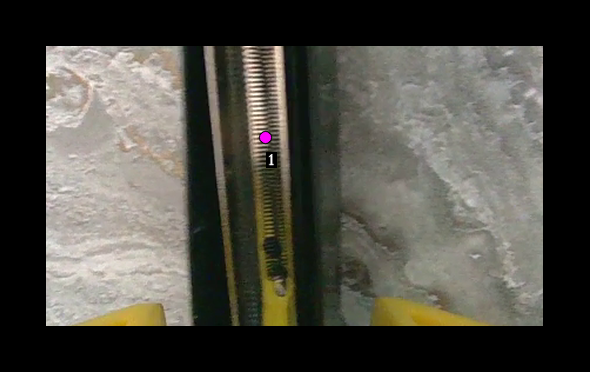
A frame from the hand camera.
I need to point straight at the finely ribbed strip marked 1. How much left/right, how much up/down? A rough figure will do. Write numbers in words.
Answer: One millimetre left, forty-two millimetres up.
